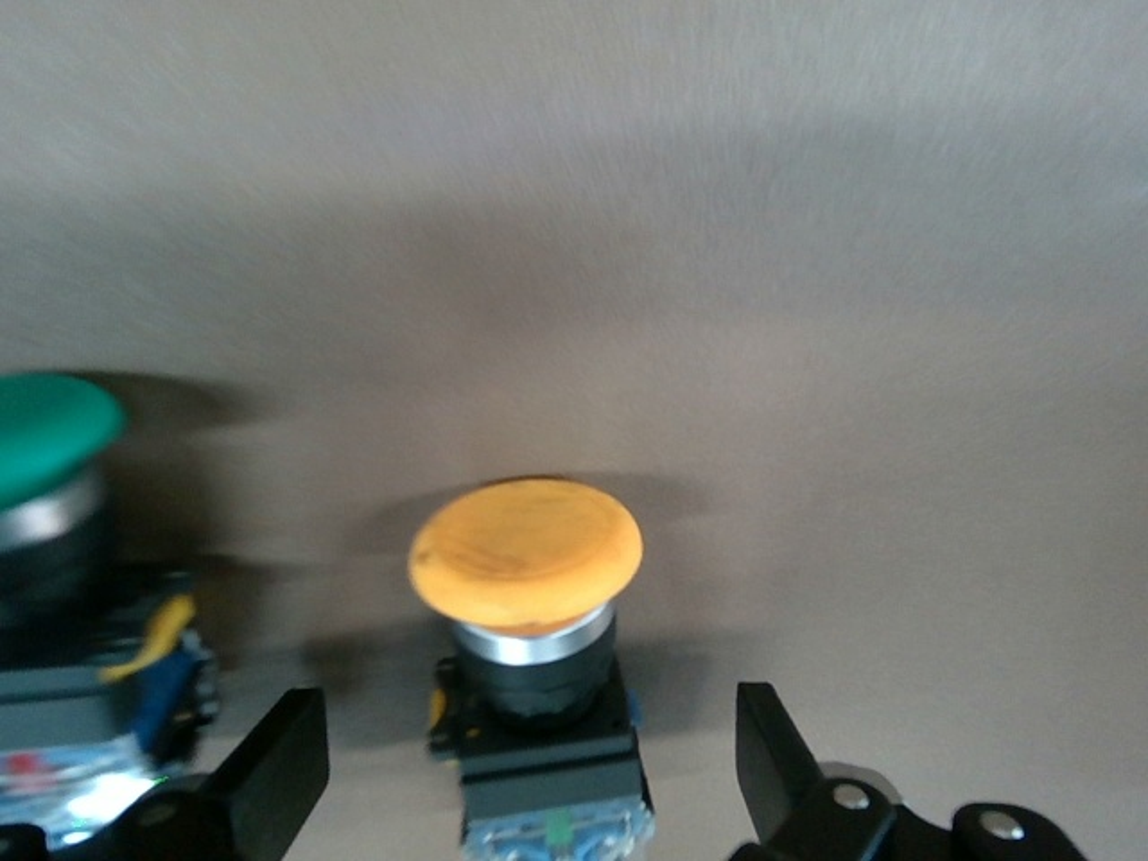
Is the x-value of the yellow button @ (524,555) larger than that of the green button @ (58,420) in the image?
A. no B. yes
B. yes
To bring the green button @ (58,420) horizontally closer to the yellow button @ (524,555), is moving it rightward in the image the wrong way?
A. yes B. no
B. no
